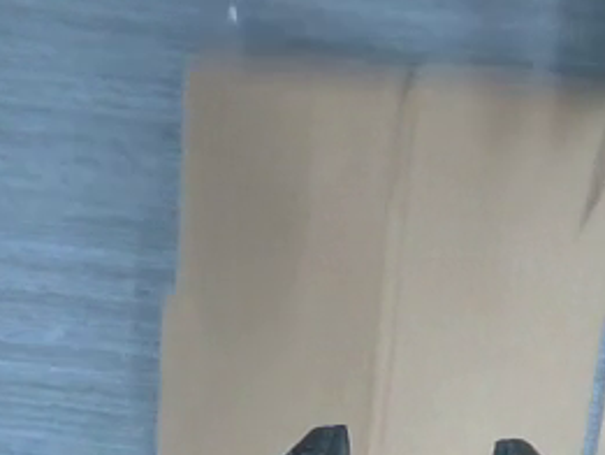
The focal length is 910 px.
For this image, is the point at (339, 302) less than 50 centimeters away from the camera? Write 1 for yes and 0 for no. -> 1
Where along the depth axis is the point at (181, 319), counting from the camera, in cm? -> Depth: 27.0 centimeters.
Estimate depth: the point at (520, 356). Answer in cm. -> The depth is 25.7 centimeters.
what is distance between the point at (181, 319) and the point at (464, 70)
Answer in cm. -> 10.7 centimeters or so.
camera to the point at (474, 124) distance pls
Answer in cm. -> Roughly 25.1 centimeters from the viewpoint.
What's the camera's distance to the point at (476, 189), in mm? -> Its depth is about 253 millimeters.
